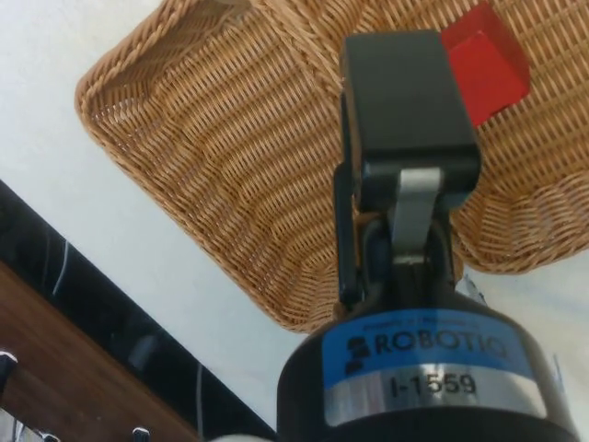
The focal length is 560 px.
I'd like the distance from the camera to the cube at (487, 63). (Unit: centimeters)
Depth: 33.0 cm.

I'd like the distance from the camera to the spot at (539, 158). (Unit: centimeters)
Depth: 41.3 cm.

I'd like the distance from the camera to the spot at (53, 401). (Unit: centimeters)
Depth: 99.1 cm.

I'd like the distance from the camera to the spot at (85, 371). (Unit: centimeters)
Depth: 89.5 cm.

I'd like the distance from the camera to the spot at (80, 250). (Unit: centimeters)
Depth: 64.7 cm.

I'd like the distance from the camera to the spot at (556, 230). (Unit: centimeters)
Depth: 40.7 cm.

